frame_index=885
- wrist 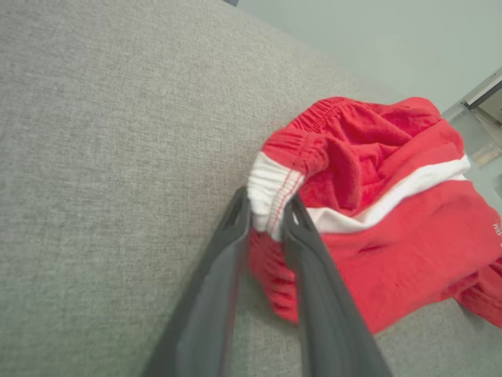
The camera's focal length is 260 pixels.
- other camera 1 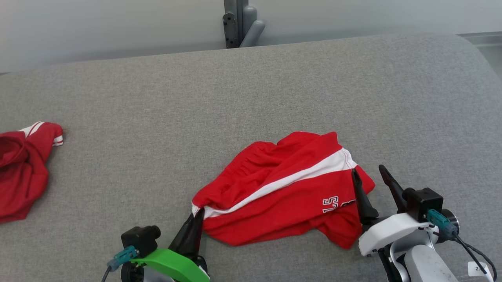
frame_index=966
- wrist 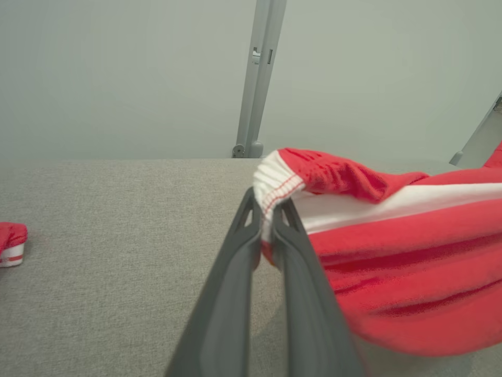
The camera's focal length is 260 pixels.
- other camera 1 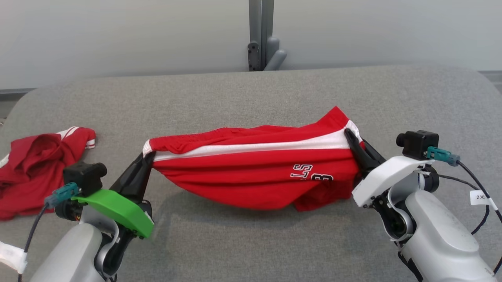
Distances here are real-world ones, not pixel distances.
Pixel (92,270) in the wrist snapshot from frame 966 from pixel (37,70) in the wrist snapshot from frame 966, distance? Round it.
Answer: Roughly 47 cm
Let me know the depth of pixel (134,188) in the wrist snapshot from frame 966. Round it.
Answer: Roughly 31 cm
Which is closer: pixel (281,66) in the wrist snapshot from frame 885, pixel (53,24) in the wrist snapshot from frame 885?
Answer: Pixel (53,24) in the wrist snapshot from frame 885
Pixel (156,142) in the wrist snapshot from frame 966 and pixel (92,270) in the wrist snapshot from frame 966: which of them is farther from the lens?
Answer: Pixel (156,142) in the wrist snapshot from frame 966
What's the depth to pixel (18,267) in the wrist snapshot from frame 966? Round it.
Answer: Roughly 21 cm
